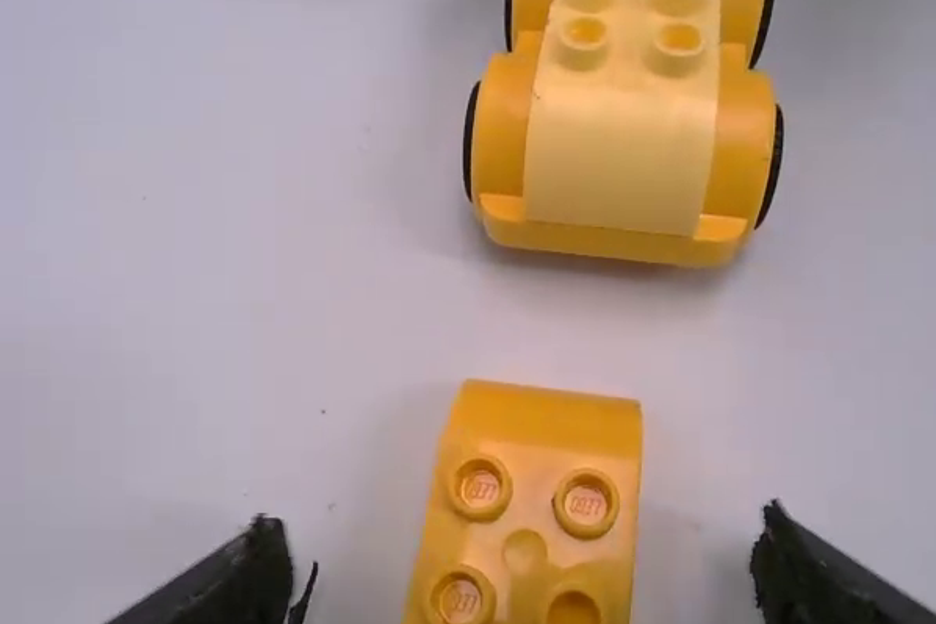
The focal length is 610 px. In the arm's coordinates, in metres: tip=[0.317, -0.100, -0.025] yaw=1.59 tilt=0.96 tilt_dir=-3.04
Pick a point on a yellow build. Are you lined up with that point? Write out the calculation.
Yellow build: pixel (517, 613)
Going straight down, the gripper lands at: (517, 552)
Gap right in the image ≈ 0.001 m
Gap up in the image ≈ -0.010 m
Image right, in the arm's axes = (cos(yaw), sin(yaw)) = (cos(1.59), sin(1.59)) = (-0.019, 1.000)
Image up, in the arm's axes = (-sin(yaw), cos(yaw)) = (-1.000, -0.019)
Move = gap right × image right + gap up × image up = 0.001 × (-0.019, 1.000) + (-0.010) × (-1.000, -0.019) = (0.010, 0.001) m
Goal = tip + move = (0.317, -0.100) + (0.010, 0.001) = (0.327, -0.099) m
Length of the move = √(0.010² + 0.001²) = 0.010 m
Lined up (within 0.02 m)? 0.010 < 0.02, so yes
